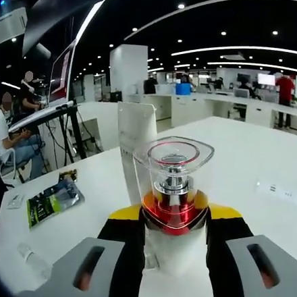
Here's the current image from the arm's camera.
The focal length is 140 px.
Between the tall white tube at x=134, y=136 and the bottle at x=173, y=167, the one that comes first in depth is the bottle.
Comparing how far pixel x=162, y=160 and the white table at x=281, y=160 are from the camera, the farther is the white table at x=281, y=160.
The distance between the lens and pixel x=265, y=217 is 0.16 m.
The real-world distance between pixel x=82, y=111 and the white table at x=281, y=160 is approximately 1.98 m.
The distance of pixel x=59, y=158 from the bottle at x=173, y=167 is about 1.85 m.
